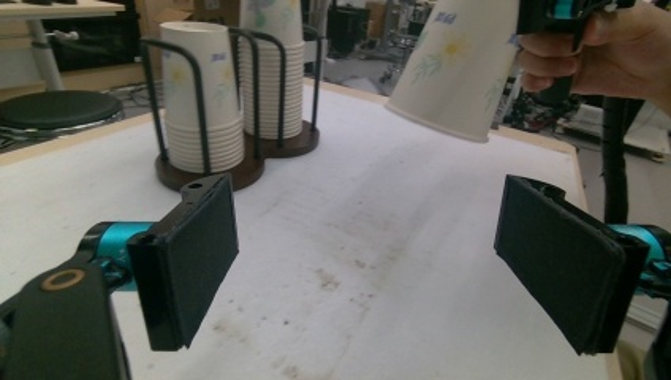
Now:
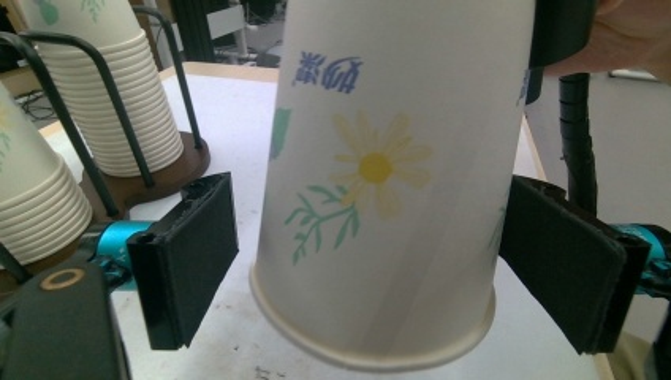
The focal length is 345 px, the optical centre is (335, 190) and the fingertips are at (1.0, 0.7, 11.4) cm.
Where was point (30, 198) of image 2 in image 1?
[225, 129]
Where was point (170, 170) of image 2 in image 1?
[294, 140]
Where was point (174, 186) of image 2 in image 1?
[293, 151]
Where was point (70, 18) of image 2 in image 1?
[272, 25]
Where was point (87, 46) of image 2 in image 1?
[279, 43]
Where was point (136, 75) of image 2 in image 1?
[295, 68]
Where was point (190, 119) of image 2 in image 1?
[313, 108]
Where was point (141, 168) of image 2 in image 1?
[279, 133]
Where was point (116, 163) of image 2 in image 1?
[265, 127]
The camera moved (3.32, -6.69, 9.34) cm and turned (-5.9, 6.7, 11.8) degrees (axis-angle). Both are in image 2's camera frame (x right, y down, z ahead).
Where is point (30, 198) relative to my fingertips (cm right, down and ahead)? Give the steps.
Same point in image 1: (225, 129)
Lens distortion: small
Without the rotation = (225, 129) rotated by (5.9, -6.7, -11.8) degrees = (161, 118)
Shift in x = 161 - 30 = 131 px
Pixels from centre = 161 - 335 = -174 px
Depth = (focal length × move right - pixels from centre × move ahead) / shift = (345 × 3.32 - (-174) × 9.34) / 131 = (1145.4 - (-1625.16)) / 131 = 2770.56 / 131 = 21.1 cm
Right of the camera ≈ -18.9 cm
Down from the camera ≈ 0.5 cm
Offset = (right, down, depth) - fingertips = (-18.9, 0.5, 21.1) - (1.0, 0.7, 11.4) = (-19.9, -0.2, 9.7) cm
Between the fingers? no
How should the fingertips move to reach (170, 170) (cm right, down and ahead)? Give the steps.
Same point in image 1: (294, 140)
Lens distortion: small
Without the rotation = (294, 140) rotated by (5.9, -6.7, -11.8) degrees = (238, 116)
Shift in x = 238 - 170 = 68 px
Pixels from centre = 238 - 335 = -97 px
Depth = (focal length × move right - pixels from centre × move ahead) / shift = (345 × 3.32 - (-97) × 9.34) / 68 = (1145.4 - (-905.98)) / 68 = 2051.38 / 68 = 30.2 cm
Right of the camera ≈ -14.7 cm
Down from the camera ≈ -1.8 cm
Offset = (right, down, depth) - fingertips = (-14.7, -1.8, 30.2) - (1.0, 0.7, 11.4) = (-15.7, -2.5, 18.8) cm
Between the fingers? no
